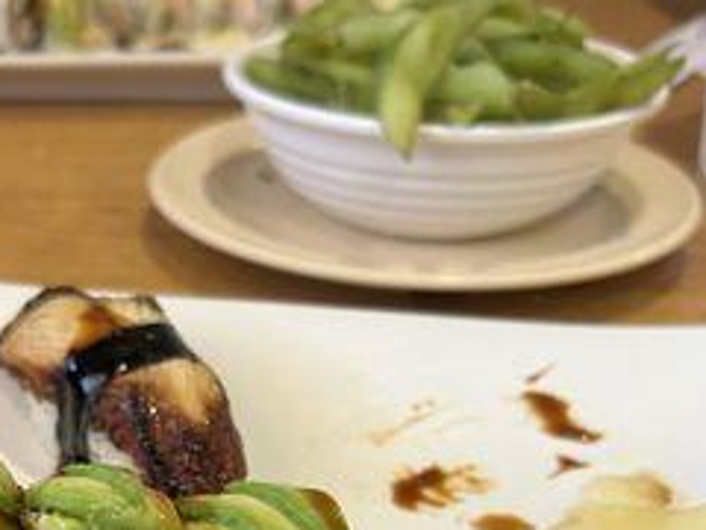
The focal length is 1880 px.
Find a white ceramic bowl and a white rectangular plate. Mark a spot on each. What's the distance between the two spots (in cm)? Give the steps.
White ceramic bowl: at (436, 166), depth ≈ 54.9 cm
White rectangular plate: at (36, 72), depth ≈ 73.3 cm
Offset across the image ≈ 15.1 cm
Depth offset = 73.3 - 54.9 = 18.4 cm
Total distance = √(offset across the image² + depth offset²) = √(15.1² + 18.4²) = 23.8 cm
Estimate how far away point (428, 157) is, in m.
0.55
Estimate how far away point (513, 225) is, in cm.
57.3
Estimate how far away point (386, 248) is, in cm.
57.8
